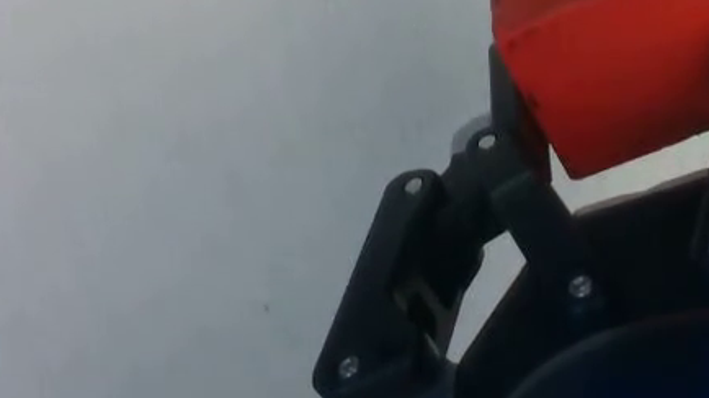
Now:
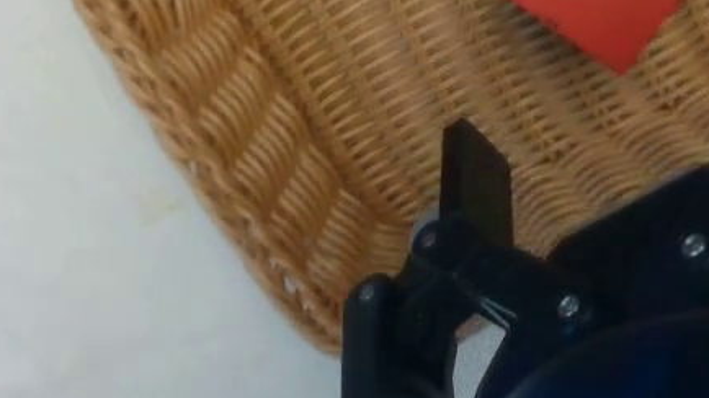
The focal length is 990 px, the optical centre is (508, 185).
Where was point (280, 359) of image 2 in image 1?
out of view
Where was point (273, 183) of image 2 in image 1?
out of view
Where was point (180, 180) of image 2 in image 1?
out of view
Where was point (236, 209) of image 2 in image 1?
out of view
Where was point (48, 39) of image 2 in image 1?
out of view
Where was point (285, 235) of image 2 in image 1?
out of view
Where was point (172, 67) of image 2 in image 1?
out of view
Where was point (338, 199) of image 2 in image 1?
out of view
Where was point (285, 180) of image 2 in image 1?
out of view
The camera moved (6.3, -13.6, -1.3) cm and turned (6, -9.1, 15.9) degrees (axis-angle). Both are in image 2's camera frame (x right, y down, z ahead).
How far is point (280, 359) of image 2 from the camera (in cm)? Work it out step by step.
Same point in image 1: out of view, so can't triangulate
Depth: about 43.0 cm
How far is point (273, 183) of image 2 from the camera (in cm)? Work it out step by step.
Same point in image 1: out of view, so can't triangulate
Depth: about 35.3 cm
